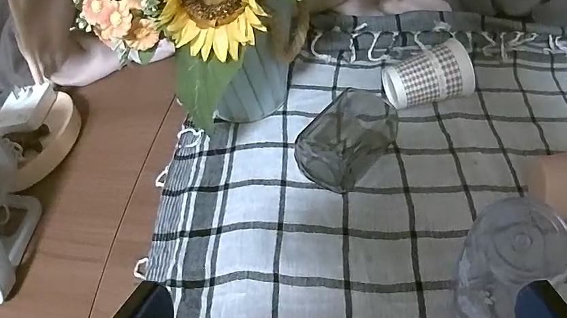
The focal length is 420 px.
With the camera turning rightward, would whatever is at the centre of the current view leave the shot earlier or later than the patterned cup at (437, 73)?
Earlier

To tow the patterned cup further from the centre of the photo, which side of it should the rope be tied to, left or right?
Right

